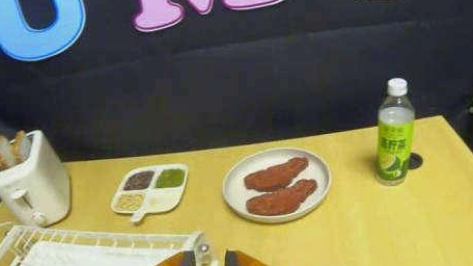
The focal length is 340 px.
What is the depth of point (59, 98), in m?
0.832
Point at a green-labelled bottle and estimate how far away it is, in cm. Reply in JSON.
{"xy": [395, 135], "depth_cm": 48.7}
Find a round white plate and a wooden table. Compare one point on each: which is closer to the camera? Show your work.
Round white plate: pixel (314, 174), depth ≈ 61.4 cm
Wooden table: pixel (455, 248), depth ≈ 37.4 cm
Comparison: 37.4 < 61.4
Closer to the camera: wooden table
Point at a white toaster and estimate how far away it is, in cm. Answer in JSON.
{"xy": [31, 184], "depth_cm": 59.6}
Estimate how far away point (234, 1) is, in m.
0.706
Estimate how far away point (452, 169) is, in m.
0.521
